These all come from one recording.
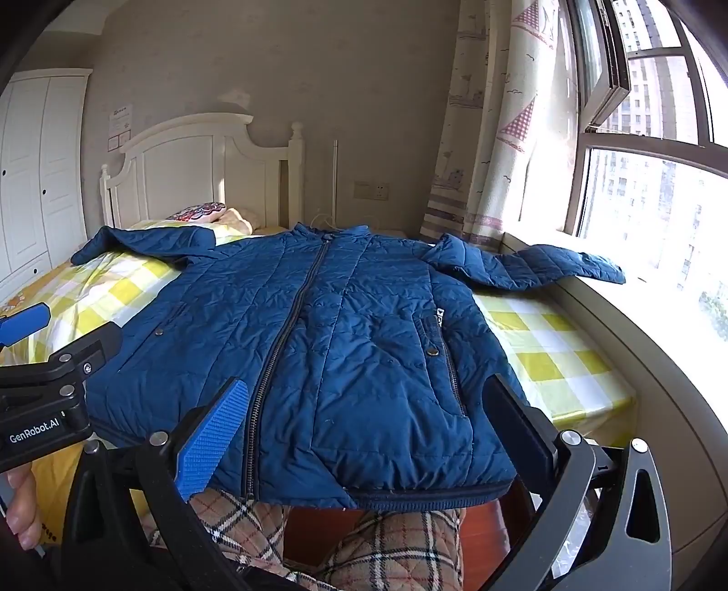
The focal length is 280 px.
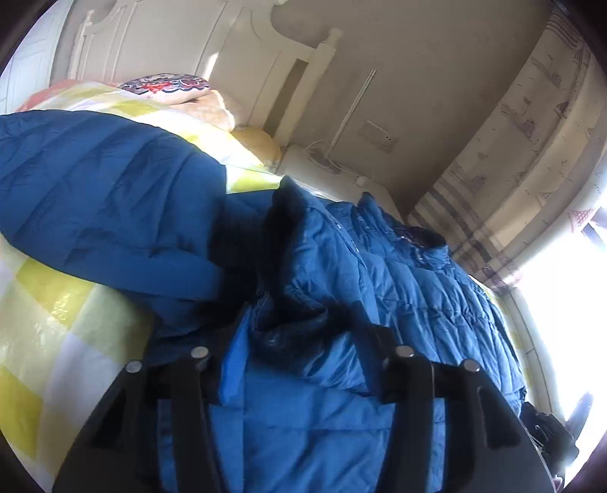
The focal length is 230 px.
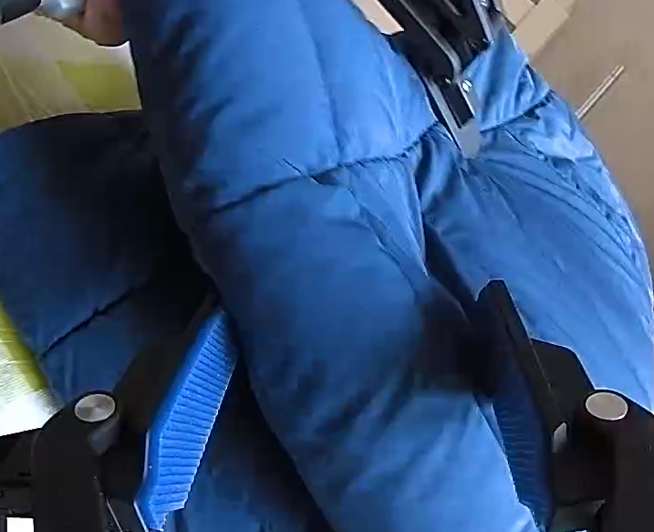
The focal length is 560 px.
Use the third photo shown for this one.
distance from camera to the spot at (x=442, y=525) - 10.3 cm
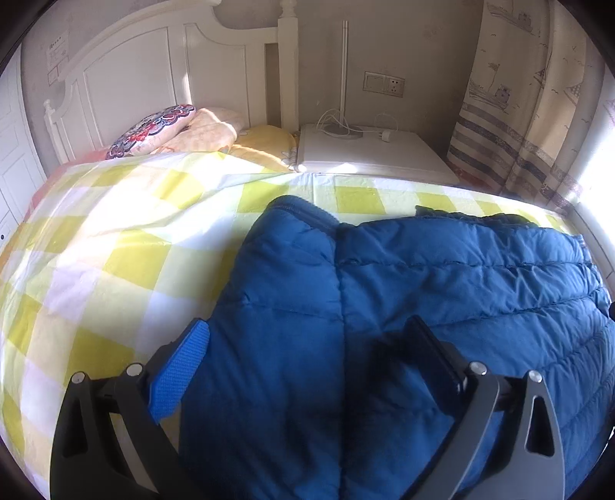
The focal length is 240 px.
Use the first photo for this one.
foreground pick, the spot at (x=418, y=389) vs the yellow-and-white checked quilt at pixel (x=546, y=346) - the spot at (x=418, y=389)
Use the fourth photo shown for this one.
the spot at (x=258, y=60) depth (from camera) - 65.0 cm
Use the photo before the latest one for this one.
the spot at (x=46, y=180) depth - 16.7 cm
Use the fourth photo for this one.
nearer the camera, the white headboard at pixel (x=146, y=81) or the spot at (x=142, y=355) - the spot at (x=142, y=355)
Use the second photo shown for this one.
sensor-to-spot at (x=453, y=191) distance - 74.0 cm
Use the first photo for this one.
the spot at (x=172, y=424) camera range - 18.9 cm
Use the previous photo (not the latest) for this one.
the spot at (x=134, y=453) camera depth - 7.3 cm
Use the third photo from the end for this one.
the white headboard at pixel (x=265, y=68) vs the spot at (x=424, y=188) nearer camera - the white headboard at pixel (x=265, y=68)
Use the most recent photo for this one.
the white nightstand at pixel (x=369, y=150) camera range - 70.4 cm
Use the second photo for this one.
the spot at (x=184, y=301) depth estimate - 12.4 cm
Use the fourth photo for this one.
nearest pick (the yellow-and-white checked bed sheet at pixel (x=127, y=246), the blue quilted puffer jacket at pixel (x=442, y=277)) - the blue quilted puffer jacket
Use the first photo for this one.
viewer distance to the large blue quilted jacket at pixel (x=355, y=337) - 30.5 cm
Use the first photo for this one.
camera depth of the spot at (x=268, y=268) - 49.1 cm
